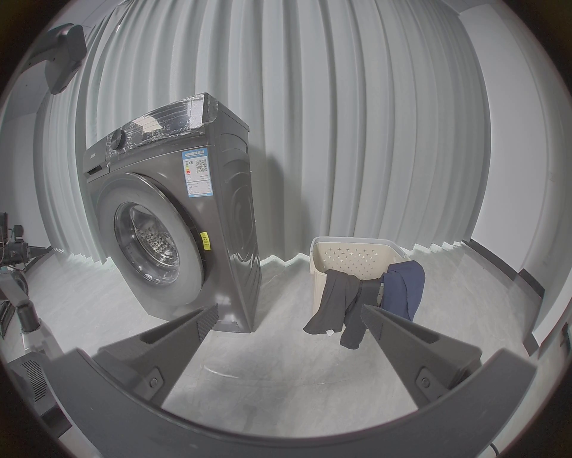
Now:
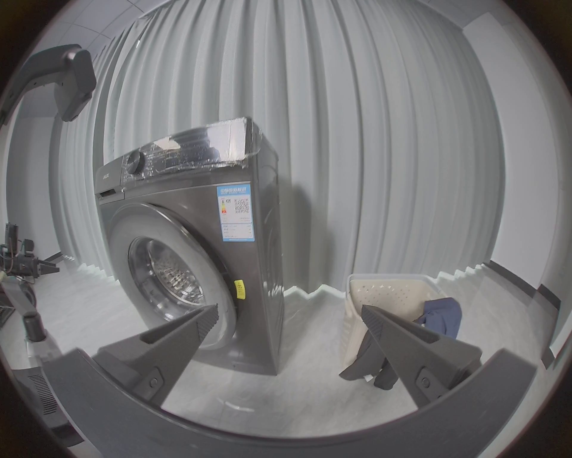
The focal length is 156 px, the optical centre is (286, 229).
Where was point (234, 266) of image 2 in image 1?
[199, 219]
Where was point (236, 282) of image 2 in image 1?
[201, 234]
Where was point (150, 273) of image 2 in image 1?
[132, 237]
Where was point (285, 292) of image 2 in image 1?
[262, 259]
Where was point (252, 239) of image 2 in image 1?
[211, 193]
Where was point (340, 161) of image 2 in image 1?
[312, 133]
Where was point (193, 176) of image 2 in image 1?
[164, 145]
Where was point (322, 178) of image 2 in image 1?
[295, 149]
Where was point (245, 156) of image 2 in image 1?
[202, 124]
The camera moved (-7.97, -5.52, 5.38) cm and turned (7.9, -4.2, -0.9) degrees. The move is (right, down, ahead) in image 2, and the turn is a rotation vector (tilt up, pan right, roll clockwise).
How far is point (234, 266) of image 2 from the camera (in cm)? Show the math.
Match in image 1: (199, 219)
Lens distortion: too large to triangulate
Estimated depth ~ 31.8 cm
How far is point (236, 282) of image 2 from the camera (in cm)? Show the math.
Match in image 1: (201, 234)
Lens distortion: too large to triangulate
Estimated depth ~ 32.9 cm
